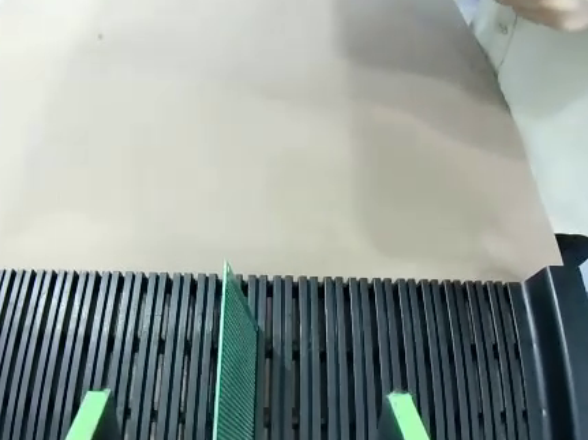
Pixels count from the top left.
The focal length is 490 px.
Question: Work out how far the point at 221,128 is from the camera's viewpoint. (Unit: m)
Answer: I'd estimate 0.404 m.

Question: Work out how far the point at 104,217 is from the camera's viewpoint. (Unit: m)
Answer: I'd estimate 0.348 m.

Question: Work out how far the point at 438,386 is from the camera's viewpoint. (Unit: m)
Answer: I'd estimate 0.273 m.

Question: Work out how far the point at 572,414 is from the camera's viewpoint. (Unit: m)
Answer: I'd estimate 0.245 m.

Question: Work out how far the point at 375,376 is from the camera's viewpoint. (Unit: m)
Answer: I'd estimate 0.277 m.

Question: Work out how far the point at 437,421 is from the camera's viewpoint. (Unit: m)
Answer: I'd estimate 0.261 m.

